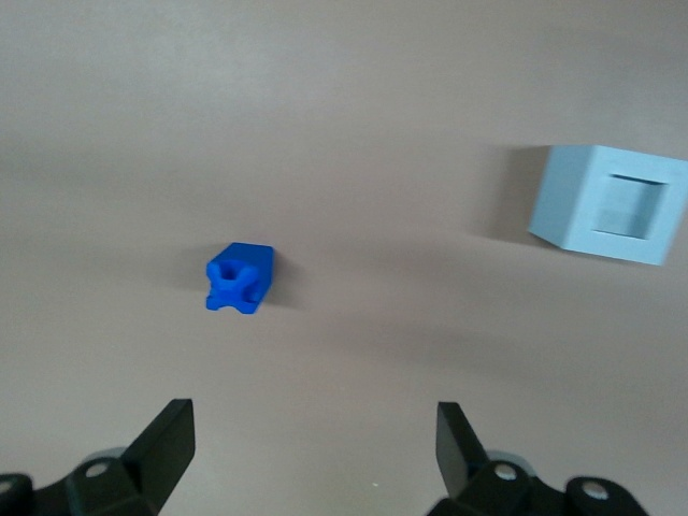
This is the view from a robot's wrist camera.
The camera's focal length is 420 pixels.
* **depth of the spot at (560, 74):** 40.1 centimetres
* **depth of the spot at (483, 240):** 44.3 centimetres
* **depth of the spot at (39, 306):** 46.1 centimetres
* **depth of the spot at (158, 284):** 45.5 centimetres
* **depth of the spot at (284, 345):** 47.5 centimetres
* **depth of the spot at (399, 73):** 40.0 centimetres
